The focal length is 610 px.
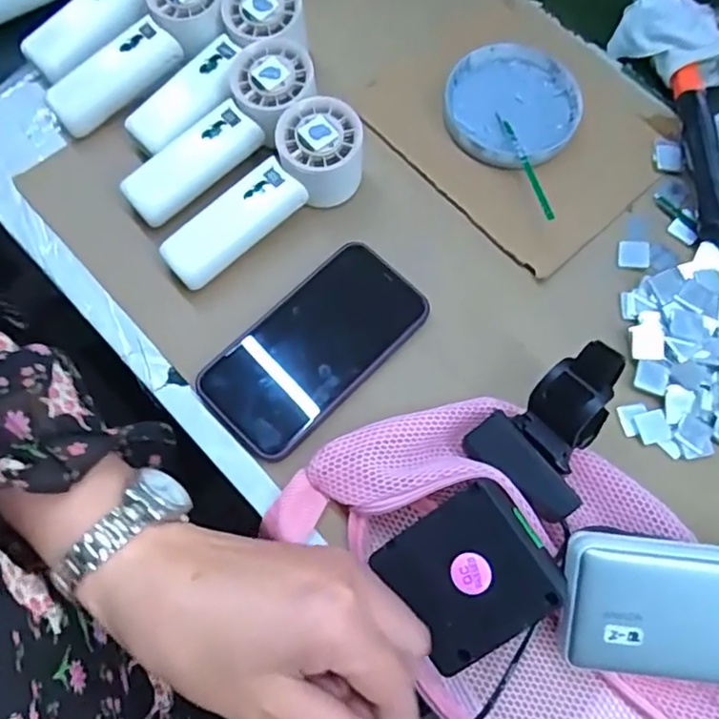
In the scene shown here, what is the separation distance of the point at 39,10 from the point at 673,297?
0.51m

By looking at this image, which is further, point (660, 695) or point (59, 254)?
point (59, 254)

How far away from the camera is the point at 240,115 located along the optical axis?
419 millimetres

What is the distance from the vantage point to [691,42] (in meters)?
0.48

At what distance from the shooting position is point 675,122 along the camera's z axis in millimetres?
463

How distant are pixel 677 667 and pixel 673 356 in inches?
7.48

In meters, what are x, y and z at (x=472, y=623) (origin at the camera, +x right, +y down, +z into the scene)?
(0.057, 0.133, 0.307)

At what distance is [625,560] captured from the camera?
1.042 ft

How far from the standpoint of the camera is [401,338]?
40.3 cm

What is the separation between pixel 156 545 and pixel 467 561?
15.4 cm

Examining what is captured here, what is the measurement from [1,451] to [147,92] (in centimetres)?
31.1

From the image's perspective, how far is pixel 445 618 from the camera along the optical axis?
31.1 cm

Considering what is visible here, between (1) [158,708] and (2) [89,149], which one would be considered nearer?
(1) [158,708]

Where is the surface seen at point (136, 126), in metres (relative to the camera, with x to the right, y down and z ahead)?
(-0.159, -0.167, 0.435)

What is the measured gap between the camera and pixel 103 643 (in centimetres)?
28.0

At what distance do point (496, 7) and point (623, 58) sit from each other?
11.4cm

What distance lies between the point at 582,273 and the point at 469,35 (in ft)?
0.69

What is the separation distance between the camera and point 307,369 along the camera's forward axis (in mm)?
389

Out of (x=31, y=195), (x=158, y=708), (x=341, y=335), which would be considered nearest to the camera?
(x=158, y=708)

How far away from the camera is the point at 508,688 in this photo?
340 millimetres

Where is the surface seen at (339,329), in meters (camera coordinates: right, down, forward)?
(-0.013, -0.020, 0.401)

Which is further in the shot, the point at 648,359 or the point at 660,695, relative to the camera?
the point at 648,359

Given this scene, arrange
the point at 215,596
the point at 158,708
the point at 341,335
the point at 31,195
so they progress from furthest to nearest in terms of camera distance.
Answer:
the point at 31,195 → the point at 341,335 → the point at 158,708 → the point at 215,596
